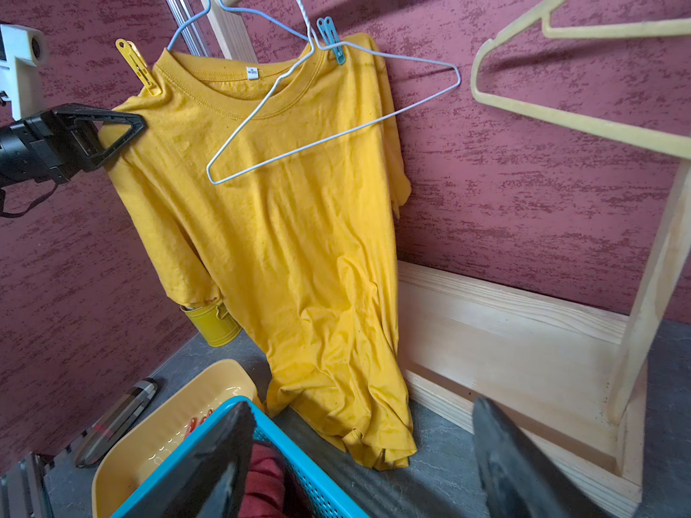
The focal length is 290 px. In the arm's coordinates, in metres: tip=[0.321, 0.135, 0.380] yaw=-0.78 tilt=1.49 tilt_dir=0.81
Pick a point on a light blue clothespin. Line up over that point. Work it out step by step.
Light blue clothespin: at (331, 40)
Spot straight below the gripper: below the image
Gap right in the image ≈ -0.008 m
Gap up in the image ≈ 0.419 m
Image right, in the arm's axes = (cos(yaw), sin(yaw)) = (cos(-0.78), sin(-0.78)) = (0.711, -0.703)
Image up, in the arm's axes = (-sin(yaw), cos(yaw)) = (0.703, 0.711)
Move = gap right · image right + gap up · image up = -0.008 · (0.711, -0.703) + 0.419 · (0.703, 0.711) = (0.289, 0.304) m
Goal = tip + move = (0.321, 0.135) + (0.289, 0.304) = (0.610, 0.439) m
Length of the move = √(0.289² + 0.304²) = 0.419 m
Lined up to begin with (within 0.02 m)? 0.419 ≥ 0.02, so no
